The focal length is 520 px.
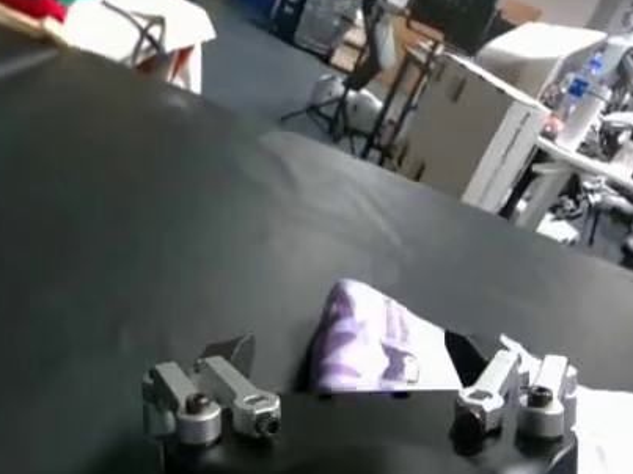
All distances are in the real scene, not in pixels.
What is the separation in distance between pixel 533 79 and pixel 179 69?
1.857 metres

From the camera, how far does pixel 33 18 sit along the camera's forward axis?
51.9 centimetres

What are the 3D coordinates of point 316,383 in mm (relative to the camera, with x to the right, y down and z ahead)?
(0, 64, 227)

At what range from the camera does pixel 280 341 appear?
0.920 feet

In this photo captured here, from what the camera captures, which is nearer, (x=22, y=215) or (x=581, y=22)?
(x=22, y=215)

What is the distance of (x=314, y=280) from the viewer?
0.344 metres

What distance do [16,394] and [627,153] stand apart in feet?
5.291

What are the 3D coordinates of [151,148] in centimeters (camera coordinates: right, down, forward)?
(-13.1, -7.1, 41.3)

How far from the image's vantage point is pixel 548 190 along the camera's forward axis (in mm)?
1542

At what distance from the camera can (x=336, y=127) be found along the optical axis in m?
3.456

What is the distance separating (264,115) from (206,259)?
10.095 ft

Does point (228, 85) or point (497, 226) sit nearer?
point (497, 226)

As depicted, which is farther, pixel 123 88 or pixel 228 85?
pixel 228 85

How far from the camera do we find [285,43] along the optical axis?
5.899m

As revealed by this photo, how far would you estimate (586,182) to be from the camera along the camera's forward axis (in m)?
2.192

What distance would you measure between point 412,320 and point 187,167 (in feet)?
0.735

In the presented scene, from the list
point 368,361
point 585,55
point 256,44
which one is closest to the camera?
point 368,361

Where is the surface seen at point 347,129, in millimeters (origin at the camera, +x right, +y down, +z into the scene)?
(216, -736, 3508)

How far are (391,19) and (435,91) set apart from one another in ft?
6.046

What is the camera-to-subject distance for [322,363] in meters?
0.233

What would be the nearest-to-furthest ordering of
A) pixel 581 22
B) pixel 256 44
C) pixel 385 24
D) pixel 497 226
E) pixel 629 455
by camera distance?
pixel 629 455, pixel 497 226, pixel 385 24, pixel 256 44, pixel 581 22

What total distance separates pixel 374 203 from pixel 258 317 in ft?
0.795

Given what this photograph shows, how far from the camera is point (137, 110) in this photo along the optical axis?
464mm
